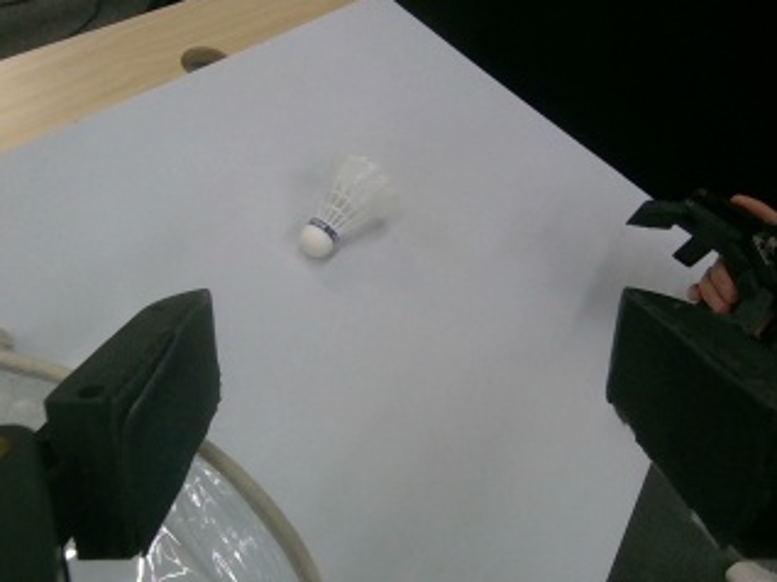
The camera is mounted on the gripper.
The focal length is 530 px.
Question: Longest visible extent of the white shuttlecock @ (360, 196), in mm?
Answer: 78 millimeters

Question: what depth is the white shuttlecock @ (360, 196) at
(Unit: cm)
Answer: 39.5 centimeters

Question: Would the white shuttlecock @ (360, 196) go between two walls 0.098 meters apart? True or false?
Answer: true

